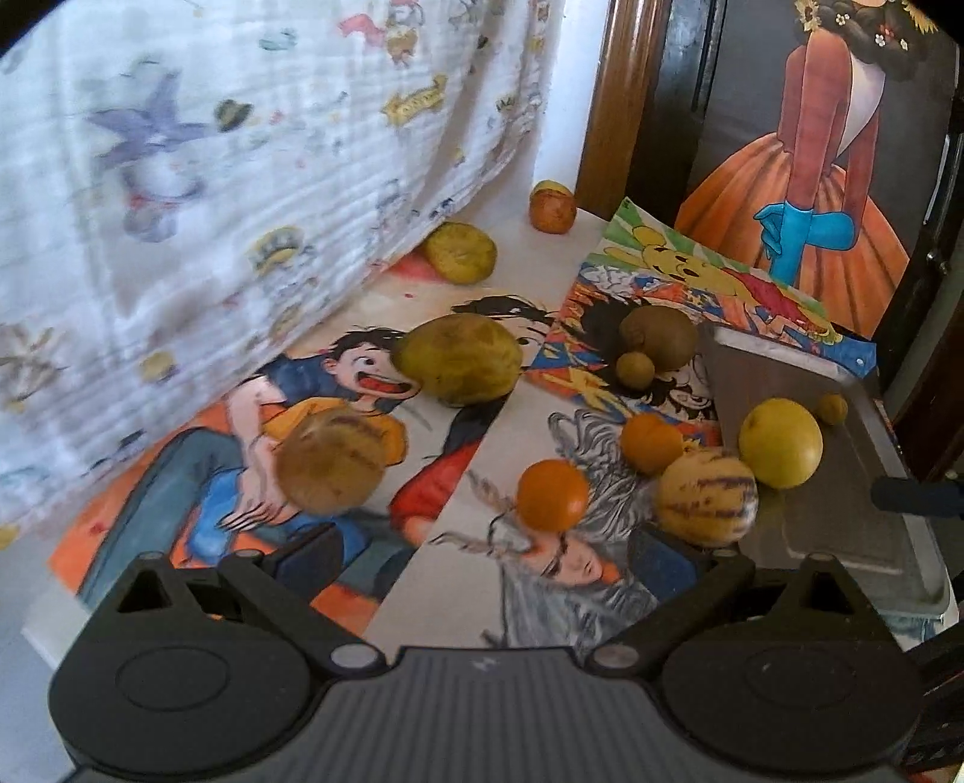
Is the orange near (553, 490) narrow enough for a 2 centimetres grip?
No.
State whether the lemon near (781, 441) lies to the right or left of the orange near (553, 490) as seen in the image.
Right.
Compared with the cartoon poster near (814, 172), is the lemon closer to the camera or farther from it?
Closer.
